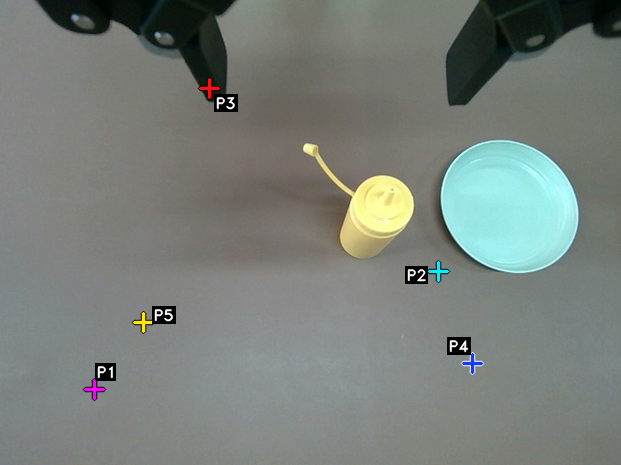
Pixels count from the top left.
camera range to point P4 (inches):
19.9
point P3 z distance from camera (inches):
5.2
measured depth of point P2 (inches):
21.0
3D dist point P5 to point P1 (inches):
4.0
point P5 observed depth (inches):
19.9
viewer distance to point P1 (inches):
19.1
